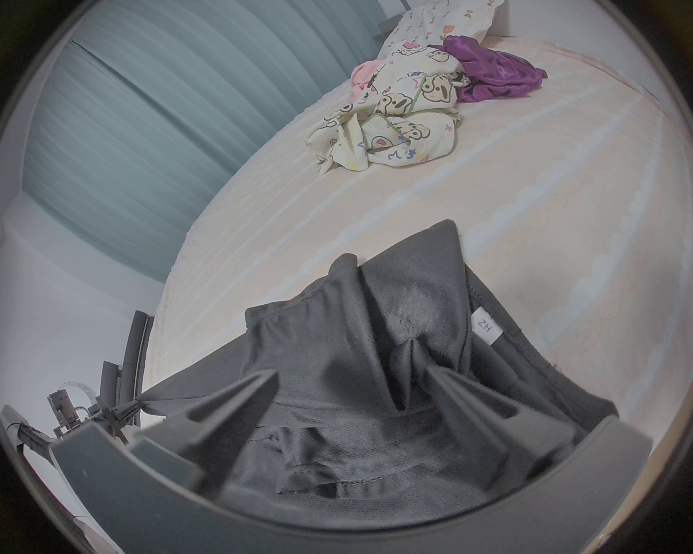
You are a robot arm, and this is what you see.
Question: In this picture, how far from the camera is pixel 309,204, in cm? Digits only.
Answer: 25.1

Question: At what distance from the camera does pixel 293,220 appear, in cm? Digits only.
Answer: 25.5

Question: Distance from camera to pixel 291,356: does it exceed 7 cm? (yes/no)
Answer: yes

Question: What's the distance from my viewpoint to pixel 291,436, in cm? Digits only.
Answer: 10.9

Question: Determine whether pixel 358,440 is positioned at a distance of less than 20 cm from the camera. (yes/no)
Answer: yes

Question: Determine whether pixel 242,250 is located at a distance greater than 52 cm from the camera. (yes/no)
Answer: no

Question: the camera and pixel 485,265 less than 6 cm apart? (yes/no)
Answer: no

